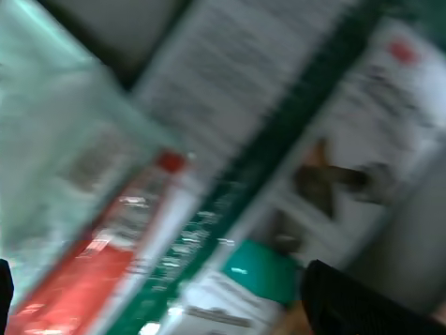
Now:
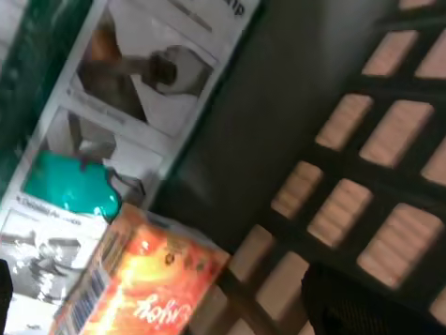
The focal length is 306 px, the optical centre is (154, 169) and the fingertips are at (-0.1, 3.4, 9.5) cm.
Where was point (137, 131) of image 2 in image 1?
[326, 231]
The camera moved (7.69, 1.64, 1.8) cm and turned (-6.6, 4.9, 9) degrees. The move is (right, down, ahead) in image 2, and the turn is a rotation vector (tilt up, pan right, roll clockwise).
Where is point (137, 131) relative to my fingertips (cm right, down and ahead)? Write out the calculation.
Same point in image 1: (326, 231)
Lens distortion: small
With the camera's turn undone = (326, 231) rotated by (6.6, -4.9, -9) degrees = (296, 169)
Parallax in x = 296 - 137 = 159 px
Pixels from centre = 296 - 154 = 142 px
Depth = (focal length * move right - pixels from centre * move ahead) / parallax = (306 * 7.69 - 142 * 1.8) / 159 = (2353.14 - 255.6) / 159 = 2097.54 / 159 = 13.2 cm
Right of the camera = (x - centre x) * depth / focal length = (137 - 154) * 13.2 / 306 = -0.7 cm
Down from the camera = (y - centre y) * depth / focal length = (131 - 169) * 13.2 / 306 = -1.6 cm
Offset = (right, down, depth) - fingertips = (-0.7, -1.6, 13.2) - (-0.1, 3.4, 9.5) = (-0.6, -5.0, 3.7) cm
Between the fingers? no
